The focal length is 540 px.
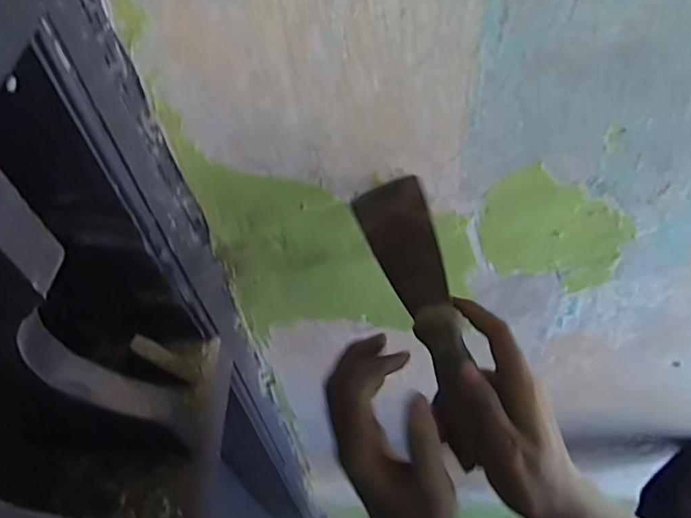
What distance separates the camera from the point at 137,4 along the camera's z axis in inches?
9.92

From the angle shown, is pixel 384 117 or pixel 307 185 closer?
pixel 384 117

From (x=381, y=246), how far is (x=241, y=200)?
0.098m

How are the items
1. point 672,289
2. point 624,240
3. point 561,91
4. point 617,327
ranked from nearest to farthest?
1. point 561,91
2. point 624,240
3. point 672,289
4. point 617,327

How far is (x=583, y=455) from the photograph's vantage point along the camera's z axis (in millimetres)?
814

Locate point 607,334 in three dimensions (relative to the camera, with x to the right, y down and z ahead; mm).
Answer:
(245, 71, 501)

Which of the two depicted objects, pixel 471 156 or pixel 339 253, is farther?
pixel 339 253

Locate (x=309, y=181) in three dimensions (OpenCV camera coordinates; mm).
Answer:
(-23, -50, 346)

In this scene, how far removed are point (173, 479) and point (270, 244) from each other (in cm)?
17.2

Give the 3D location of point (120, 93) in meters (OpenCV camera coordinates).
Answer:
(-0.115, -0.085, 0.276)

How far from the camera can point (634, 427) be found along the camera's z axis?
74.9 centimetres

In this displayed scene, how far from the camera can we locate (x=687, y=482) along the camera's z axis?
0.719 metres

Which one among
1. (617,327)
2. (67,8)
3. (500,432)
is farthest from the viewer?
(617,327)

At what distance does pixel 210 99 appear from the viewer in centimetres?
29.5

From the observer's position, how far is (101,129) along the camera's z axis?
262mm

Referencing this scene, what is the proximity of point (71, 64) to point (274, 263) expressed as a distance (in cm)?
21.0

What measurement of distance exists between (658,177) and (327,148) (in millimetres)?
209

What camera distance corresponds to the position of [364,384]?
13.25 inches

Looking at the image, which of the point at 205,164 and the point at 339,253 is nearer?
the point at 205,164

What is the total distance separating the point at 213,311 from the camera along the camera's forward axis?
0.423m

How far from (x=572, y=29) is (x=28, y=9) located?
0.771ft

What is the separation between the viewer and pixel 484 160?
12.91 inches

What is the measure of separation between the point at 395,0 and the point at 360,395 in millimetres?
222
